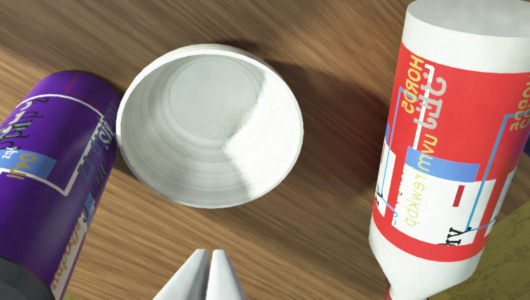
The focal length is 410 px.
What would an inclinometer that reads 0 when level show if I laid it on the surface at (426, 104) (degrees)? 58
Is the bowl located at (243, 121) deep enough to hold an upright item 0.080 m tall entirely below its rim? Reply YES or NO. NO
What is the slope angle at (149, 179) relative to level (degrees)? 85
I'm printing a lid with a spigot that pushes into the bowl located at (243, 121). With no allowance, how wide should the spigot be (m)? 0.087
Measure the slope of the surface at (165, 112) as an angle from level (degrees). 49
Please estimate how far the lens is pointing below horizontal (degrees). 56
